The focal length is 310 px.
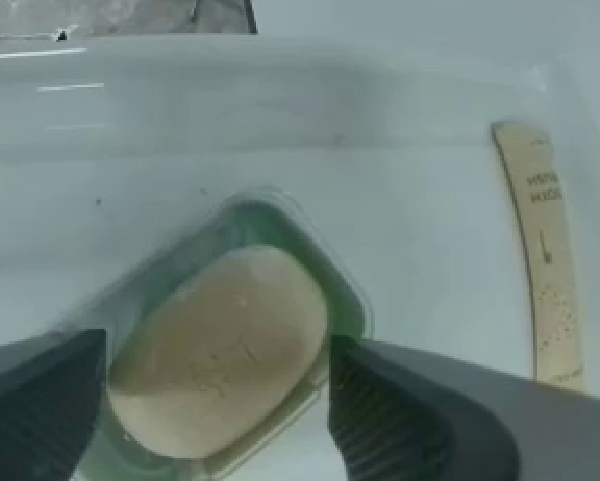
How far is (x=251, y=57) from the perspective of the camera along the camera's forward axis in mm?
134

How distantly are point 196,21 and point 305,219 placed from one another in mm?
1226

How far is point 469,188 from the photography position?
197 mm

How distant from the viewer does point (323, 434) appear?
0.134m

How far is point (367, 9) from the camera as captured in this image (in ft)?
1.420

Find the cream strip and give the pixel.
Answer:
(542, 255)

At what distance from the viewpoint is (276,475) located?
0.124m

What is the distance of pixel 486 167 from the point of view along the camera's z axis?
205 mm

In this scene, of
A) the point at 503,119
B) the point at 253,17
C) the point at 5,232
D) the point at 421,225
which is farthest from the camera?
the point at 253,17

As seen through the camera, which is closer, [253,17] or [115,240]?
[115,240]

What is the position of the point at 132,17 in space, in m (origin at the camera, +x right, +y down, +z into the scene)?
(-0.609, -0.853, 0.893)

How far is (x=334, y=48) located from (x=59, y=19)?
4.440 ft

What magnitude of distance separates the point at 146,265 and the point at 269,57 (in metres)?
0.116

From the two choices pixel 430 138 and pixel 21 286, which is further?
pixel 430 138

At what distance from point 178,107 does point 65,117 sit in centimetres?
5.7

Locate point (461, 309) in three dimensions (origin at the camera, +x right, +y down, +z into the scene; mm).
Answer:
(93, 40, 181)

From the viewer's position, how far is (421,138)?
19.1 cm

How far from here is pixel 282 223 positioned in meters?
0.152
